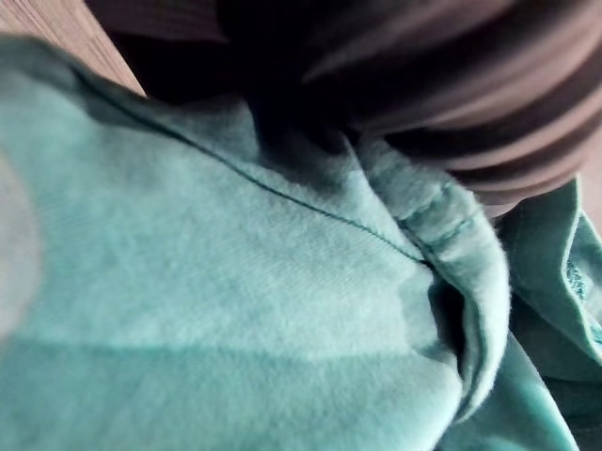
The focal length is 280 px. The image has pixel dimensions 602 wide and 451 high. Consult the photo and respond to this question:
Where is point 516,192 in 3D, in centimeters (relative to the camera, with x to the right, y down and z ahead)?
(4.8, -1.0, 6.4)

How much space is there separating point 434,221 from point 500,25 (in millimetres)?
35

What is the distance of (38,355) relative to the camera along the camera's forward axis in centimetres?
4.6

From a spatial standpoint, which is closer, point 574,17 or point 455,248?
point 574,17

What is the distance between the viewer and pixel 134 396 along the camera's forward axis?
0.050 meters

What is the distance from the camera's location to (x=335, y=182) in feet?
0.200

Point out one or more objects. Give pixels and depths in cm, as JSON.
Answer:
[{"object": "teal cloth", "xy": [236, 281], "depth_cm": 5.7}, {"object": "dark ribbed cover", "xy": [451, 85], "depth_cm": 4.8}]

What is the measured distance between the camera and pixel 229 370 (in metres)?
0.054

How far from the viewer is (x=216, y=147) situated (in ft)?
0.199

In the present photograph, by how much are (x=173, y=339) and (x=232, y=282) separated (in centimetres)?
1.5

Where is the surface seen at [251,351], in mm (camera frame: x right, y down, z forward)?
(-11, 24, 57)

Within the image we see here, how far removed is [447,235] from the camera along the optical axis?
0.202 ft

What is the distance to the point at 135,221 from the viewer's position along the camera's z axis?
0.179ft

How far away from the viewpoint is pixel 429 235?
6.3 centimetres

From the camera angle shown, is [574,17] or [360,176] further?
[360,176]

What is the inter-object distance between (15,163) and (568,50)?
92mm

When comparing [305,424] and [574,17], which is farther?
[305,424]
